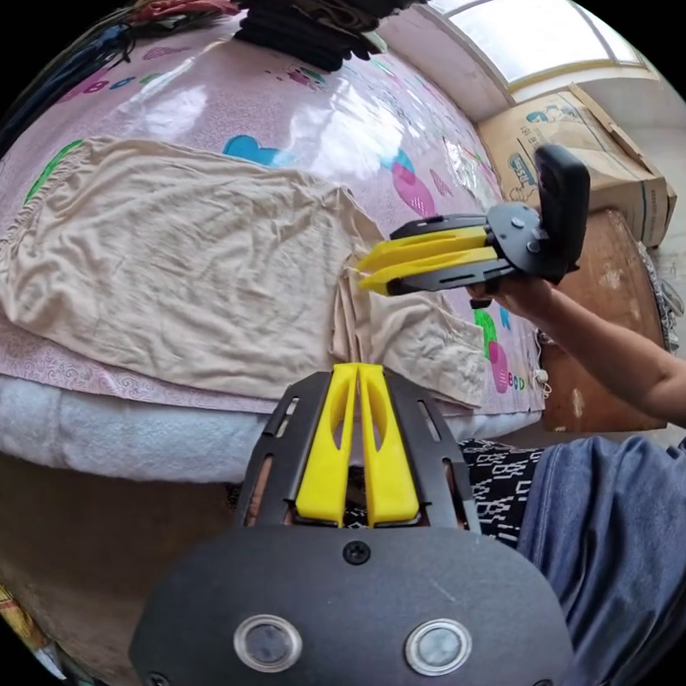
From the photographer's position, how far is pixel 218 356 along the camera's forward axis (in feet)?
0.52

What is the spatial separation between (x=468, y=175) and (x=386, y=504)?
899mm

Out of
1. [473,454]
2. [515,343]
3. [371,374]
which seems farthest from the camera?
[515,343]

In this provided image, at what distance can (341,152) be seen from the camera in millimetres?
291

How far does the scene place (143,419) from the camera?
4.84 inches

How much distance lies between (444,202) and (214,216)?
477 mm

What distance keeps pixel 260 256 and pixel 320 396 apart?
5.86 inches

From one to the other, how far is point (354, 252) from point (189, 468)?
0.25 m

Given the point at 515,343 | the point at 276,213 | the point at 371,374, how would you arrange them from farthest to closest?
the point at 515,343 → the point at 276,213 → the point at 371,374

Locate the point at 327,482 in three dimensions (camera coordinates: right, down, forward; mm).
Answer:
(-5, 41, 64)

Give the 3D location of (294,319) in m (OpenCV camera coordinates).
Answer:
(-0.041, -0.021, 0.201)

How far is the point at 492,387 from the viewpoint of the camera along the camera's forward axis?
423 mm

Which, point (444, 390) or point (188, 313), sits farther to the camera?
point (444, 390)

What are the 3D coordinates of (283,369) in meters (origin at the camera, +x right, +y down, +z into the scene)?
(-0.047, 0.020, 0.187)

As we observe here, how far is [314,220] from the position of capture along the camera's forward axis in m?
0.23

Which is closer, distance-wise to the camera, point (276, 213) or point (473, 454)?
point (276, 213)

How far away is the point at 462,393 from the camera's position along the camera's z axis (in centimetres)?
31.6

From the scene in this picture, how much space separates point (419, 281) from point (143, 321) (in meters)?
0.19

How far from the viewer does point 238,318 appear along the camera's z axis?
174mm

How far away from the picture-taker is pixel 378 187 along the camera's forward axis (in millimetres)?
321

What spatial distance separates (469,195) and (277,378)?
2.427ft

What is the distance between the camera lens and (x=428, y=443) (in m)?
0.07

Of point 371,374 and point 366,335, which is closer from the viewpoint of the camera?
point 371,374
